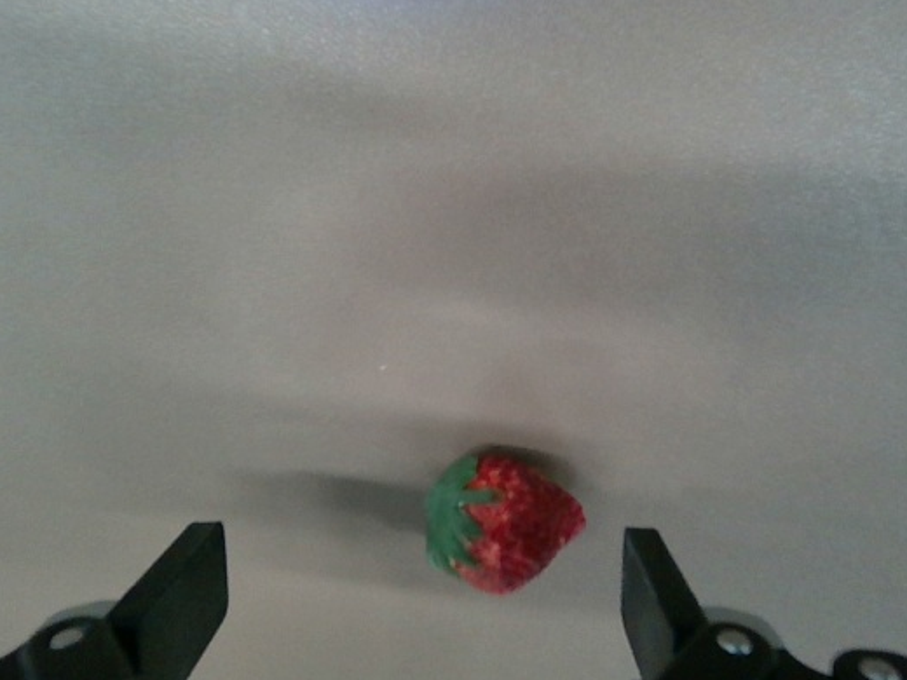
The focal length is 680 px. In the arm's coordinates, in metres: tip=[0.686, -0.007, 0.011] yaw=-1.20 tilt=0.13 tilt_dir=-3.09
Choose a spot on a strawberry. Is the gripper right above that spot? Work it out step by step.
Strawberry: at (499, 520)
Where the gripper would land: (430, 541)
Error right in the picture ≈ 0.017 m
Error up in the picture ≈ 0.014 m
Picture right, in the arm's axes = (cos(yaw), sin(yaw)) = (cos(-1.20), sin(-1.20)) = (0.362, -0.932)
Picture up, in the arm's axes = (-sin(yaw), cos(yaw)) = (0.932, 0.362)
Move = error right * picture right + error up * picture up = 0.017 * (0.362, -0.932) + 0.014 * (0.932, 0.362) = (0.019, -0.011) m
New position = tip + move = (0.686, -0.007) + (0.019, -0.011) = (0.705, -0.018) m
Distance to move = sqrt(0.019^2 + (-0.011)^2) = 0.022 m
Lined up (within 0.02 m)? 0.022 >= 0.02, so no
